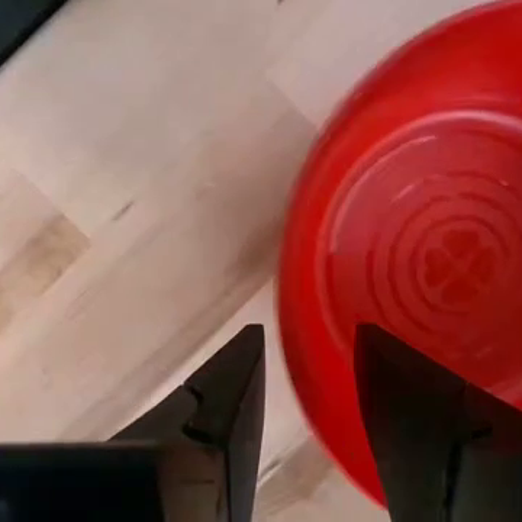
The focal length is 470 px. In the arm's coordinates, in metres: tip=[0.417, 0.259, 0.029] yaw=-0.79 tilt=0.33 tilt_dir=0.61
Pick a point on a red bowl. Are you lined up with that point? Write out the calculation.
Red bowl: at (508, 210)
Going straight down, the gripper lands at: (296, 320)
Offset right in the picture ~ 0.060 m
Offset up in the picture ~ 0.032 m
Picture right, in the arm's axes = (cos(yaw), sin(yaw)) = (cos(-0.79), sin(-0.79)) = (0.704, -0.710)
Picture up, in the arm's axes = (-sin(yaw), cos(yaw)) = (0.710, 0.704)
Move = offset right * picture right + offset up * picture up = 0.060 * (0.704, -0.710) + 0.032 * (0.710, 0.704) = (0.065, -0.020) m
Goal = tip + move = (0.417, 0.259) + (0.065, -0.020) = (0.482, 0.239) m
Length of the move = sqrt(0.065**2 + (-0.020)**2) = 0.068 m
Lined up (within 0.02 m)? 0.068 >= 0.02, so no
